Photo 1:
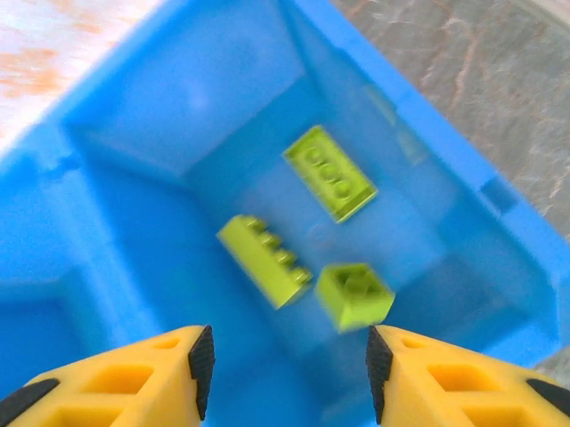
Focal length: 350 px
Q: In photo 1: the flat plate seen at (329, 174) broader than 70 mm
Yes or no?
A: No.
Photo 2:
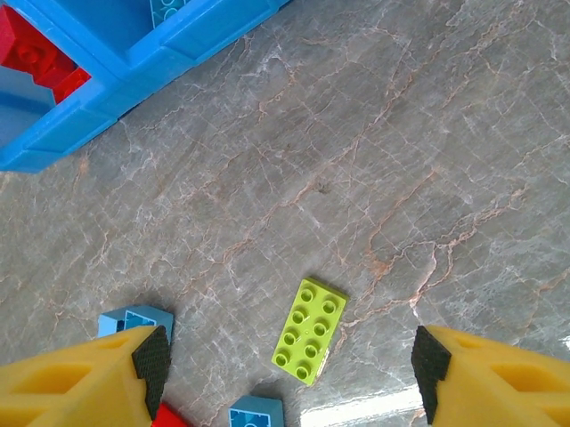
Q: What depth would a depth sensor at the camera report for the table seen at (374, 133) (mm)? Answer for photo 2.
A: Approximately 220 mm.
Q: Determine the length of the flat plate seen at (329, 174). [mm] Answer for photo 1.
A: Approximately 67 mm.
